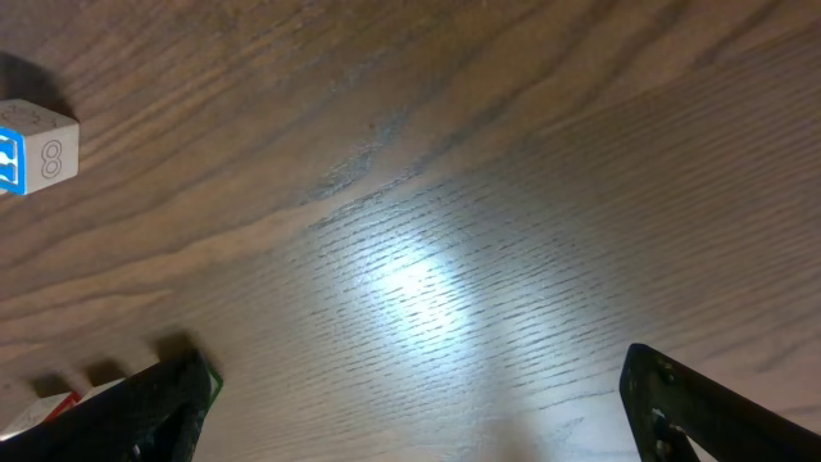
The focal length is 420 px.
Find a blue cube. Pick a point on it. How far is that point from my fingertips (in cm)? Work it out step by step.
Where the fingertips would meet: pixel (405, 382), depth: about 9.5 cm
Blue cube: pixel (32, 148), depth: about 17.8 cm
Forward = object depth - fingertip depth = 17.8 - 9.5 = 8.3 cm
Right of the fingertips: about -16.2 cm
Down from the fingertips: about -7.0 cm
Distance = sqrt(forward^2 + right^2 + down^2) = sqrt(8.3^2 + (-16.2)^2 + (-7.0)^2) = 19.5 cm
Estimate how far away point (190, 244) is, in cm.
22.5
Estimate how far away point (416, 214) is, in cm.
20.8
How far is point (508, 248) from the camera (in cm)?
21.2
